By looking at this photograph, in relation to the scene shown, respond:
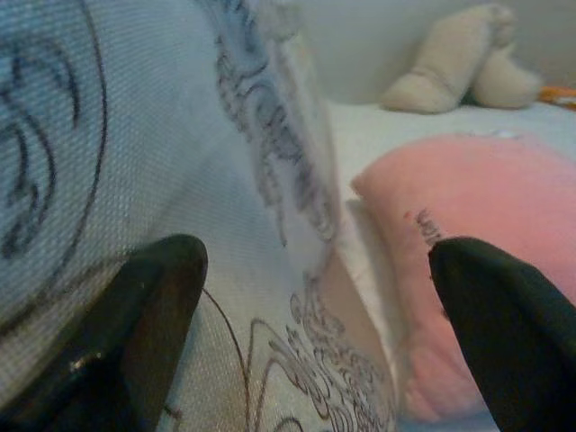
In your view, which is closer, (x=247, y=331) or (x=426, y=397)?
(x=247, y=331)

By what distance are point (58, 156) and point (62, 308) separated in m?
0.029

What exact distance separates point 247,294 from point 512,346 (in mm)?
93

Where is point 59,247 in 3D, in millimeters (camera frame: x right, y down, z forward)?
(-44, 6, 71)

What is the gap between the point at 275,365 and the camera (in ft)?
0.457

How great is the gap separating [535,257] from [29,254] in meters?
0.315

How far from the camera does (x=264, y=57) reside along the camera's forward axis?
0.237m

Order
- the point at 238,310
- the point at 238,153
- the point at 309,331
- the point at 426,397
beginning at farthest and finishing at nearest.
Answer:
the point at 426,397, the point at 309,331, the point at 238,153, the point at 238,310

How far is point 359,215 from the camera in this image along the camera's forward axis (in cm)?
59.0

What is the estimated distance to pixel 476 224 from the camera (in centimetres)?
31.8

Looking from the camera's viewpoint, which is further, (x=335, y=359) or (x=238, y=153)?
(x=335, y=359)

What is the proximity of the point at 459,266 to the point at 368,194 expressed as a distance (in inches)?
15.32

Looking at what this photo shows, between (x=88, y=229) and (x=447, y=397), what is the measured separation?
0.278 meters

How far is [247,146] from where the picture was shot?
0.594ft

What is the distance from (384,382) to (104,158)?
0.279 m

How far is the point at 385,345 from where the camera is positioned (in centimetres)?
37.7

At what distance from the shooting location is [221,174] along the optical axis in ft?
0.481

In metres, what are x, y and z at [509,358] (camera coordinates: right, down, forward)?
(0.043, 0.028, 0.072)

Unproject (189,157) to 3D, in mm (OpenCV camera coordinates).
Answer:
(-34, -20, 124)

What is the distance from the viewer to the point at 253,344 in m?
0.131

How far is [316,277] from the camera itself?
30.0 cm

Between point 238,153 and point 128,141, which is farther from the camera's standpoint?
point 238,153

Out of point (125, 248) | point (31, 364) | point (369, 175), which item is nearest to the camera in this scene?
point (31, 364)
